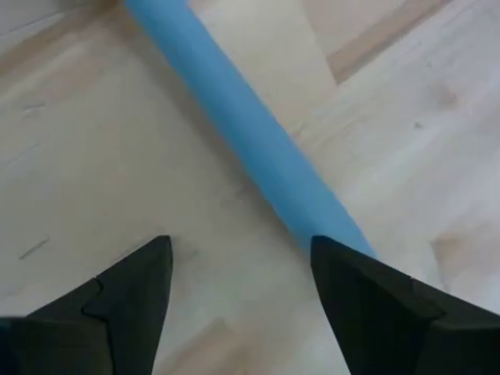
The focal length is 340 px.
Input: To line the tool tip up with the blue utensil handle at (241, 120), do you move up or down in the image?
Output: up
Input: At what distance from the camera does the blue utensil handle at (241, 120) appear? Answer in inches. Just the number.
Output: 3.1
